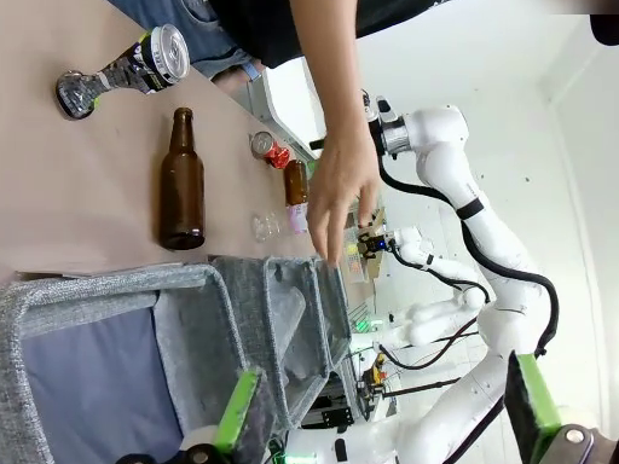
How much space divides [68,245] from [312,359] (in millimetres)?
512

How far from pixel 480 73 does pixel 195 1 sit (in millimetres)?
2864

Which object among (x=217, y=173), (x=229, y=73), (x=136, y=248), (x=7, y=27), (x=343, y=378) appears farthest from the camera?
(x=343, y=378)

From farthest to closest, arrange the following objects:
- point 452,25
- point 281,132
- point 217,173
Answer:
1. point 452,25
2. point 281,132
3. point 217,173

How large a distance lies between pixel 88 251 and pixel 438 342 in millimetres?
2109

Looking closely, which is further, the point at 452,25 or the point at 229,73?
the point at 452,25

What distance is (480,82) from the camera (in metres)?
3.090

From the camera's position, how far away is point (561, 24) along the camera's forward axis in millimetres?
2324

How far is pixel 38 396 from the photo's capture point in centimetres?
26.7

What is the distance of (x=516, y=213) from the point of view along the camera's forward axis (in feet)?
10.314

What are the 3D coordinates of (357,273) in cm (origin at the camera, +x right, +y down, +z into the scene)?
(23.3, 20.3, 212.2)

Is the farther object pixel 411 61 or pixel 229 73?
pixel 411 61

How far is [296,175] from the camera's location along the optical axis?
3.588ft

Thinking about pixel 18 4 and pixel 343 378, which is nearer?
pixel 18 4

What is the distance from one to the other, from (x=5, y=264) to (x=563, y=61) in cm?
344.8

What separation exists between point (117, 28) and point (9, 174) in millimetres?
283

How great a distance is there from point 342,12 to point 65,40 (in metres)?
0.313

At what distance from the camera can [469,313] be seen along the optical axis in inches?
77.85

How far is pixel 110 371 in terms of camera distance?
1.170 feet

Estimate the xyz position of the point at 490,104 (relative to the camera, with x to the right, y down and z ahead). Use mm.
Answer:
(1456, -1047, 3246)

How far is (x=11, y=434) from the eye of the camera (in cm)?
18.2

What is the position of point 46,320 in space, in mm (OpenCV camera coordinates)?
(-206, 67, 296)

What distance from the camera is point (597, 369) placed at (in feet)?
9.348
